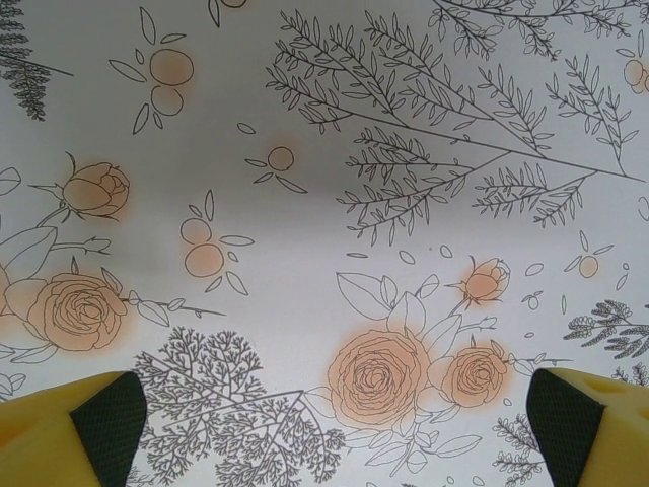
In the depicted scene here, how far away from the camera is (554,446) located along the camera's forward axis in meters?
0.085

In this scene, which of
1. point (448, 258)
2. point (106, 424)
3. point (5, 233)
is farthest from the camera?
point (448, 258)

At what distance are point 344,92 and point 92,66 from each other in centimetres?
7.8

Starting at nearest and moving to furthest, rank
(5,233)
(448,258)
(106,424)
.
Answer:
(106,424), (5,233), (448,258)

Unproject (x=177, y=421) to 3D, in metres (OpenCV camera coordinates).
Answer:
(-0.053, 0.063, 0.139)

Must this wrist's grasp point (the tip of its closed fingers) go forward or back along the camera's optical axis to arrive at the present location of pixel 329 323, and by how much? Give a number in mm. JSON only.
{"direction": "forward", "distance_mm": 50}

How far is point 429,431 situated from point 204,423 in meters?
0.088

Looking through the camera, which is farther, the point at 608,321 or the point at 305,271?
the point at 608,321

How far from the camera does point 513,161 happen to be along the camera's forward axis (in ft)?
0.487

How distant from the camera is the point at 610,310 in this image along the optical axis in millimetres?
168

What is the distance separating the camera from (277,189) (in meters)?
0.133

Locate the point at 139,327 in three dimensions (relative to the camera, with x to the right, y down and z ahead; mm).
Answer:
(-63, 28, 131)

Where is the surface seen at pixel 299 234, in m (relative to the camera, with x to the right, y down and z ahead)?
(-0.010, -0.003, 0.137)

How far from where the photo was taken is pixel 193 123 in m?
0.125

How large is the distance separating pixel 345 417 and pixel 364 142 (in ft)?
0.337

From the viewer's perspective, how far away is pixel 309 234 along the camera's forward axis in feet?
0.451

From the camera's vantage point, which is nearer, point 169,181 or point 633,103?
point 169,181

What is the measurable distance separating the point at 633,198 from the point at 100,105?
20.1 cm

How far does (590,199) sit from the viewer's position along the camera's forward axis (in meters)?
0.157

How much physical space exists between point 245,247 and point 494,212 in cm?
9.3

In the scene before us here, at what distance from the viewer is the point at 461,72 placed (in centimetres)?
13.9

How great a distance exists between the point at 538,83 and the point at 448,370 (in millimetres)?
115

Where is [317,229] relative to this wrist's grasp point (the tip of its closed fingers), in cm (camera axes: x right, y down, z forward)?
(-0.5, -3.9, 4.4)

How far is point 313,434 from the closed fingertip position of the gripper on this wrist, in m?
0.068

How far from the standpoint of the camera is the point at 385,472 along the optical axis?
0.158m

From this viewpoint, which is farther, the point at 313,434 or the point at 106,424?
the point at 313,434

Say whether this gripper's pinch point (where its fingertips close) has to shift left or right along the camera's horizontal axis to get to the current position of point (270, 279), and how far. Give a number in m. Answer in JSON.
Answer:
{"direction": "left", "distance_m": 0.022}
